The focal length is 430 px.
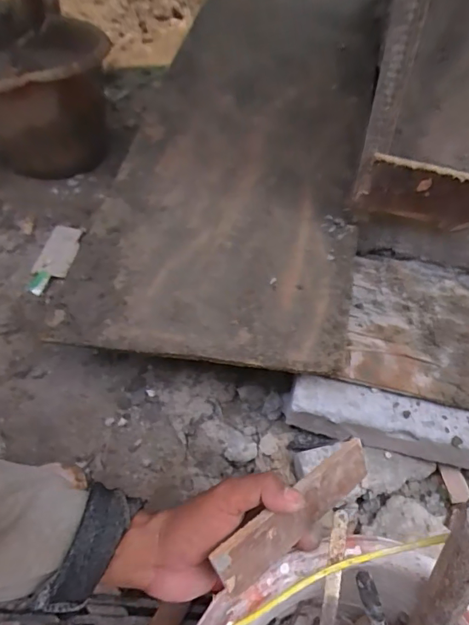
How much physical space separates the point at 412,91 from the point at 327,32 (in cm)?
52.9

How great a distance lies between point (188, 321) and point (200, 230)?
0.145 metres

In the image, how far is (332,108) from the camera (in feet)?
2.462

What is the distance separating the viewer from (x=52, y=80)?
65.5cm

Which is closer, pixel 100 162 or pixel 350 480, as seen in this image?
pixel 350 480

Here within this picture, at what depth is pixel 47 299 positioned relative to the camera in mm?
735

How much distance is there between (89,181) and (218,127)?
23.4 cm

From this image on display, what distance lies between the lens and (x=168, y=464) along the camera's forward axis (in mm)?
579

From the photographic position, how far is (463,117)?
0.470 m

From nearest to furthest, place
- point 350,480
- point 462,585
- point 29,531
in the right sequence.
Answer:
point 462,585
point 29,531
point 350,480

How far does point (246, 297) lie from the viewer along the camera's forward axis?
0.560m

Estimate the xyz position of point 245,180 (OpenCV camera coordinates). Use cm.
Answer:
(2.3, -19.3, 67.0)

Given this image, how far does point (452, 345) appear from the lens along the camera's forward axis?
55.3 cm

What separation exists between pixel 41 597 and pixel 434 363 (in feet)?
1.565

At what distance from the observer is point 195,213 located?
2.097 ft

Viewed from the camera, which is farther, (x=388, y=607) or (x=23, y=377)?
(x=23, y=377)

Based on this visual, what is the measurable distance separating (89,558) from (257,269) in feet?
1.270

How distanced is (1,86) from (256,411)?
1.864 ft

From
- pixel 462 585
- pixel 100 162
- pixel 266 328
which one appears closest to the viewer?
pixel 462 585

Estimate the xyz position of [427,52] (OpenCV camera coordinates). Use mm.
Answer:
(194, -255, 431)

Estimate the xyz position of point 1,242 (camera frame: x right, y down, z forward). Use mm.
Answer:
(-371, -107, 780)

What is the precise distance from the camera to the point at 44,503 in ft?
0.977

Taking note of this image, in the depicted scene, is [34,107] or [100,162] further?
[100,162]
